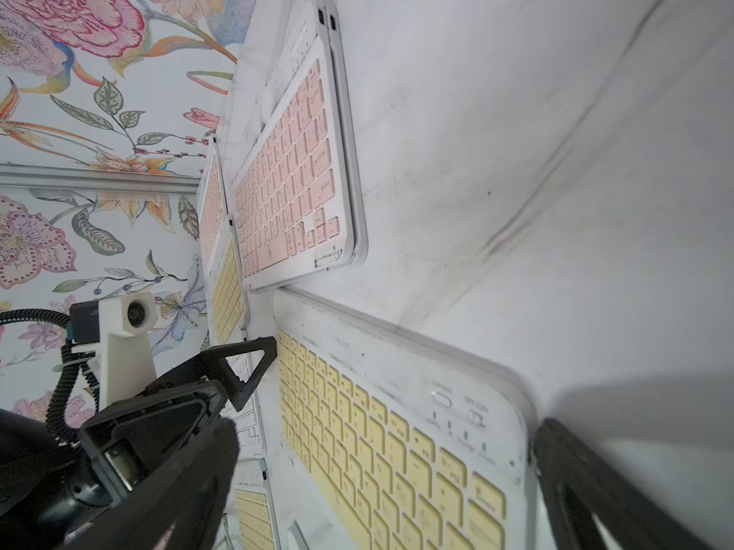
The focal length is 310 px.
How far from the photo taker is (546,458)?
0.090 metres

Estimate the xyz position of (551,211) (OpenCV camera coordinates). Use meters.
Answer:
(0.057, -0.018, 0.091)

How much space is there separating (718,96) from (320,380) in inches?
8.85

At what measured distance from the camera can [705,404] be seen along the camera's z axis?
67 millimetres

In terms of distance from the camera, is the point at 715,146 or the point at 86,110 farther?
the point at 86,110

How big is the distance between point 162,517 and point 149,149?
72.6cm

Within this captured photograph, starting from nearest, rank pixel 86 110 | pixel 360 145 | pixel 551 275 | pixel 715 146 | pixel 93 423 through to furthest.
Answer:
pixel 715 146
pixel 551 275
pixel 360 145
pixel 93 423
pixel 86 110

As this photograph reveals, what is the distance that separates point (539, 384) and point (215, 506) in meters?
0.102

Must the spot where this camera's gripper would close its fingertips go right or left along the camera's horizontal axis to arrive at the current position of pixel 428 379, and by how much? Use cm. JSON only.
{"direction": "right", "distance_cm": 2.1}

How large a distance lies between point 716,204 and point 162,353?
0.880 meters

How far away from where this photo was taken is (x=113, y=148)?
1.974 ft

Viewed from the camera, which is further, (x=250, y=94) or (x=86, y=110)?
(x=86, y=110)

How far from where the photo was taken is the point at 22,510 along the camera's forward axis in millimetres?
245

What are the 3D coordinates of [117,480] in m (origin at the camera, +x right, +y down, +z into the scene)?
(-0.149, 0.114, 0.197)

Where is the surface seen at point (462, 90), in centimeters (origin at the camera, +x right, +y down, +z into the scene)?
(3.6, -6.6, 11.3)

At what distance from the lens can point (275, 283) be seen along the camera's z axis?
0.939 ft

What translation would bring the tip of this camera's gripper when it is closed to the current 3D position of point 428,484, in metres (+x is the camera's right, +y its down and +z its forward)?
(0.022, 0.039, 0.042)

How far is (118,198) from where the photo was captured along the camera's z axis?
0.713 m

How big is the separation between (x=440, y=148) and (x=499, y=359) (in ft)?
0.264

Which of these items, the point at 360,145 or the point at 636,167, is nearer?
the point at 636,167

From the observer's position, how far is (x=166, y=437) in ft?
0.710

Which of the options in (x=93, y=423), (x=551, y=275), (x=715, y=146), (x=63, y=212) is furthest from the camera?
(x=63, y=212)

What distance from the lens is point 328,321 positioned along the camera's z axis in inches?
8.16

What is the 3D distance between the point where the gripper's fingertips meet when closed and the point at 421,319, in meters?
0.057

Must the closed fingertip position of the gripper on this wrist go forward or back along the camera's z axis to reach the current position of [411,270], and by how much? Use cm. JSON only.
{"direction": "forward", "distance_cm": 4.8}

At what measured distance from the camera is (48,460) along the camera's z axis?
24.3 centimetres

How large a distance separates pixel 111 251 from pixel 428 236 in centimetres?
81.1
